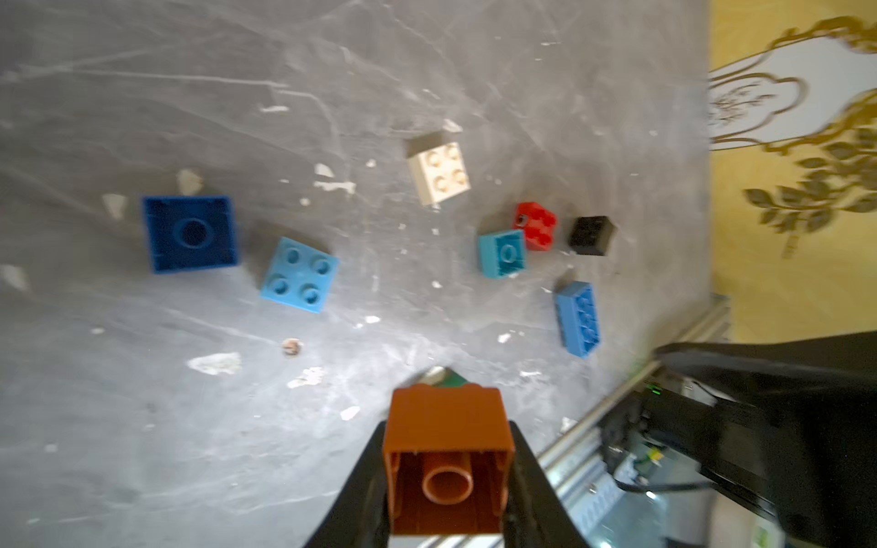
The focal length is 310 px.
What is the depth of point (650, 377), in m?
0.41
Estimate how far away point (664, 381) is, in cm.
42.3
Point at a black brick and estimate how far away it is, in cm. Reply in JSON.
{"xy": [590, 234], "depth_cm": 29.5}
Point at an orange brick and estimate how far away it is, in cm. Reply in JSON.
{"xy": [448, 455], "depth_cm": 7.9}
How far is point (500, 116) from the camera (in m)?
0.26
